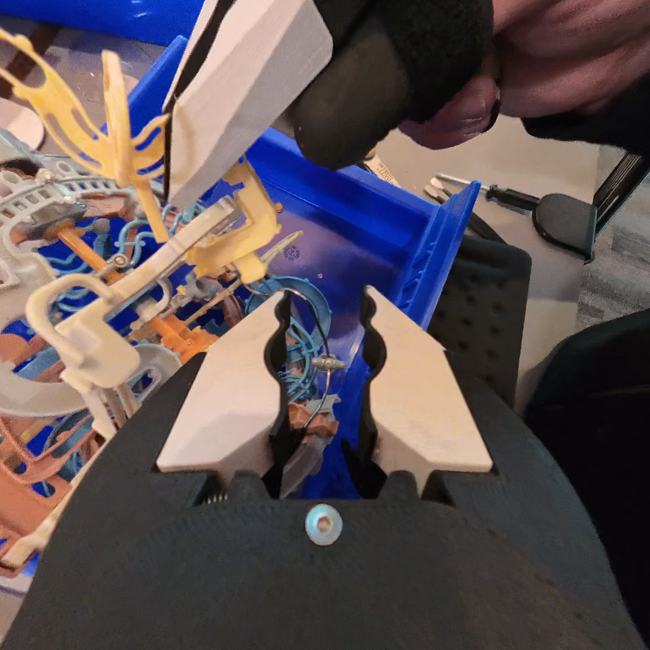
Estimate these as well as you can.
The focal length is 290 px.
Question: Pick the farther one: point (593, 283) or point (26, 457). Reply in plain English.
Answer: Measured from the camera, the farther of point (593, 283) and point (26, 457) is point (593, 283).

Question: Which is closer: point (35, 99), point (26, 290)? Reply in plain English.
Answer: Of the two, point (35, 99) and point (26, 290), the one nearest the camera is point (35, 99).

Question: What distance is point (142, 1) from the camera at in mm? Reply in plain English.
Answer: Point (142, 1) has a depth from the camera of 259 millimeters.

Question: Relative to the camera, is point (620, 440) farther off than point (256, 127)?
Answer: yes

